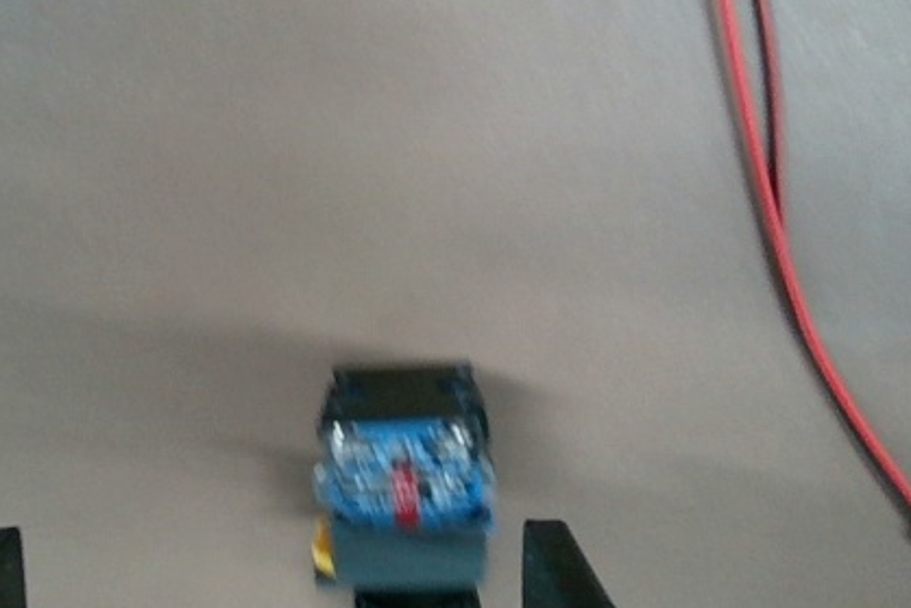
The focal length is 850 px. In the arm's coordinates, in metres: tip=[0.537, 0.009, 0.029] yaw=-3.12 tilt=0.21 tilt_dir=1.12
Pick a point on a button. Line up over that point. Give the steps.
Button: pixel (408, 532)
Going straight down, the gripper lands at: (304, 438)
Error right in the picture ≈ 0.025 m
Error up in the picture ≈ -0.006 m
Picture right, in the arm's axes = (cos(yaw), sin(yaw)) = (cos(-3.12), sin(-3.12)) = (-1.000, -0.022)
Picture up, in the arm's axes = (-sin(yaw), cos(yaw)) = (0.022, -1.000)
Move = error right × picture right + error up × picture up = 0.025 × (-1.000, -0.022) + (-0.006) × (0.022, -1.000) = (-0.025, 0.005) m
Goal = tip + move = (0.537, 0.009) + (-0.025, 0.005) = (0.512, 0.014) m
Distance to move = √((-0.025)² + 0.005²) = 0.025 m
Already lined up (within 0.02 m)? 0.025 ≥ 0.02, so no
